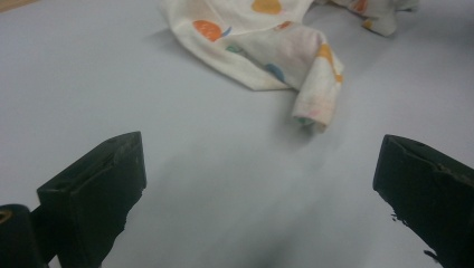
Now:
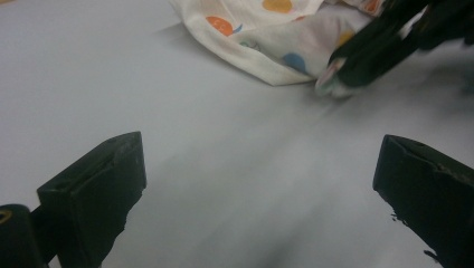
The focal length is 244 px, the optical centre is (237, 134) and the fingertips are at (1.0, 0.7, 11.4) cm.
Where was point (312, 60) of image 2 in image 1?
[289, 72]
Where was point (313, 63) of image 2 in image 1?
[290, 74]
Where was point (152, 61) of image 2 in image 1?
[144, 68]
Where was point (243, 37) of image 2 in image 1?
[229, 42]
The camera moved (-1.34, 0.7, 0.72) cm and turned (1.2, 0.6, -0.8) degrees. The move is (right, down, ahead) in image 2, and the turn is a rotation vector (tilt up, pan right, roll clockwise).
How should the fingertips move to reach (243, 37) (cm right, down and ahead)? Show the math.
In image 1: (229, 42)
Lens distortion: small
Without the rotation = (229, 42) rotated by (-1.2, -0.6, 0.8) degrees = (228, 48)
Disparity in x = 228 − 243 = -15 px
Pixels from centre = 228 − 237 = -9 px
Depth = (focal length × move right − pixels from centre × move ahead) / disparity = (244 × (-1.34) − (-9) × 0.72) / (-15) = (-326.96 − (-6.48)) / (-15) = -320.48 / (-15) = 21.4 cm
Right of the camera = (x − centre x) × depth / focal length = (243 − 237) × 21.4 / 244 = 0.5 cm
Down from the camera = (y − centre y) × depth / focal length = (37 − 134) × 21.4 / 244 = -8.5 cm
Offset = (right, down, depth) − fingertips = (0.5, -8.5, 21.4) − (1.0, 0.7, 11.4) = (-0.5, -9.2, 10.0) cm
Between the fingers? no
